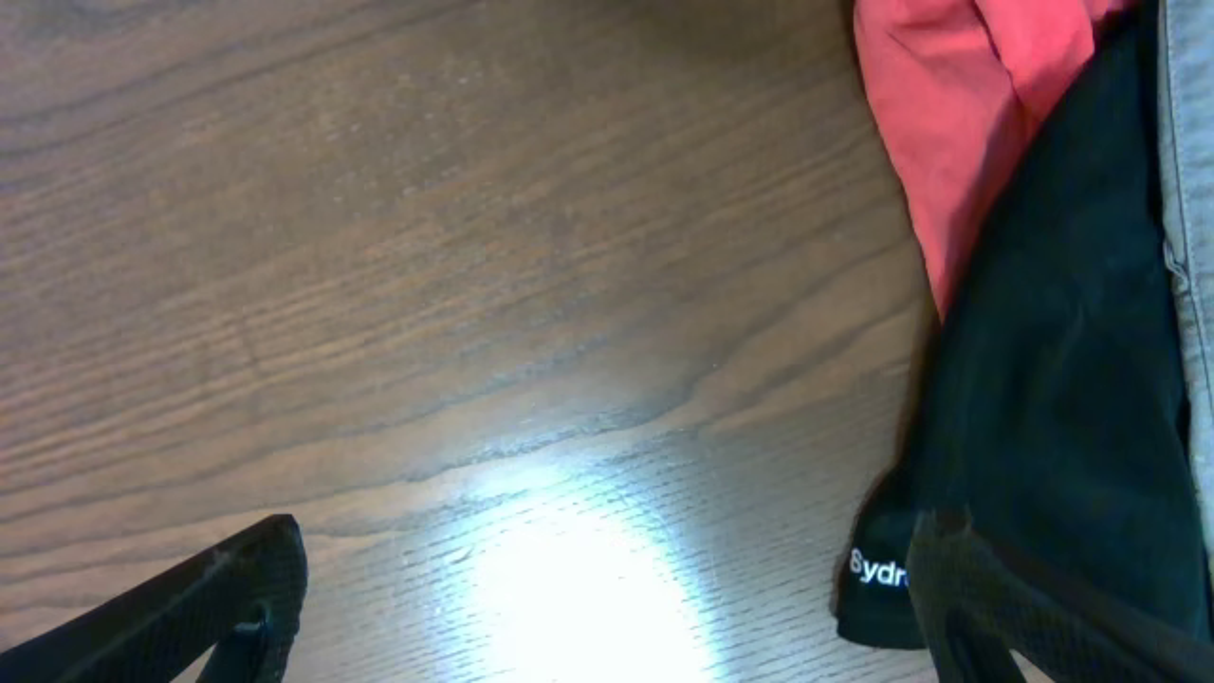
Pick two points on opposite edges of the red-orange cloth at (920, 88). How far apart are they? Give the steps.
True size: about 7.2 cm
Edge pixels: (858, 51), (1022, 149)
Size in pixels = sqrt((1022 - 858)^2 + (149 - 51)^2) = 191 px
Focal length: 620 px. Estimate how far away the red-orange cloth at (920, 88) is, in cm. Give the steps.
Depth = focal length * true size / size in pixels = 620 * 7.2 / 191 = 23.4 cm
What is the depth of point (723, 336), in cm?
25.0
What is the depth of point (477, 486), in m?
0.263
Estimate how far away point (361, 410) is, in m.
0.259
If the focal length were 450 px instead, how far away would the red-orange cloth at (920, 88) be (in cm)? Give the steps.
Depth = focal length * true size / size in pixels = 450 * 7.2 / 191 = 17.0 cm
